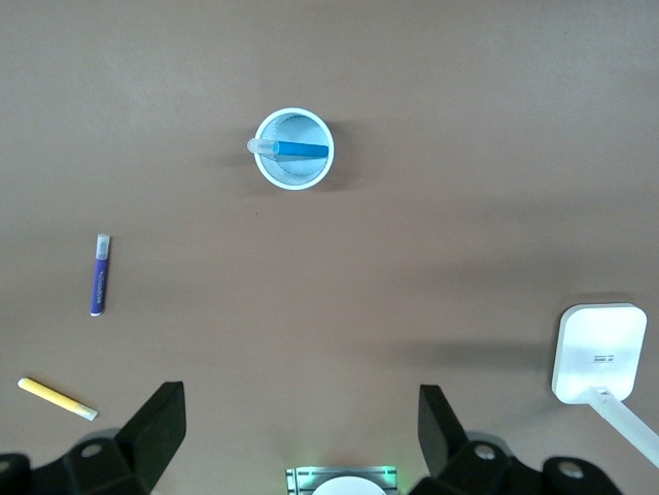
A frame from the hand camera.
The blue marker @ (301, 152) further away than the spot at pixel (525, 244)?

no

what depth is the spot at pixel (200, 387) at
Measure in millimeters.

about 651 millimeters

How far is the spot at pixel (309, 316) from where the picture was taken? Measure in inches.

about 24.0 inches

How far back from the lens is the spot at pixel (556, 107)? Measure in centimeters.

about 51.4 centimeters

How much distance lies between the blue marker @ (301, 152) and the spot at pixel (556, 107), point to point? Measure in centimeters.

about 33.7 centimeters

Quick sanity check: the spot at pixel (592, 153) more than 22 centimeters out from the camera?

yes

